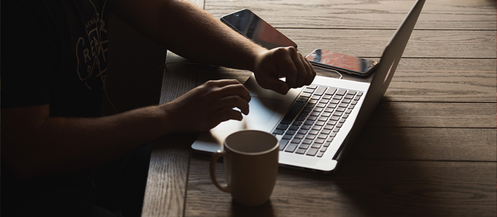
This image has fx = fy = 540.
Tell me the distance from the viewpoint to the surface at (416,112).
Around 119 cm.
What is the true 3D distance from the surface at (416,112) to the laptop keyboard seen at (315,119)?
It's about 24 cm.
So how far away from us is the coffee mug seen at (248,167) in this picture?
87 cm, roughly.
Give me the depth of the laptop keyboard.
114 cm.
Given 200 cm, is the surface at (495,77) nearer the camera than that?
Yes.
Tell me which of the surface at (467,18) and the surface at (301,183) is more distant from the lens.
The surface at (467,18).
